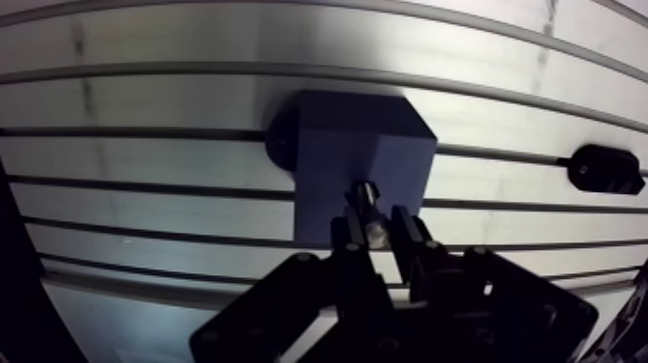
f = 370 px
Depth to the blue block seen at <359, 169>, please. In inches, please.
7.8 inches
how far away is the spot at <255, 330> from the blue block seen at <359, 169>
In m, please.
0.121 meters
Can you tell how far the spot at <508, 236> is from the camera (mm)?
320 millimeters
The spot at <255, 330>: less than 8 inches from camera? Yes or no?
Yes
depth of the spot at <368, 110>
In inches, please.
8.6 inches
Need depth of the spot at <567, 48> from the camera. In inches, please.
9.0 inches
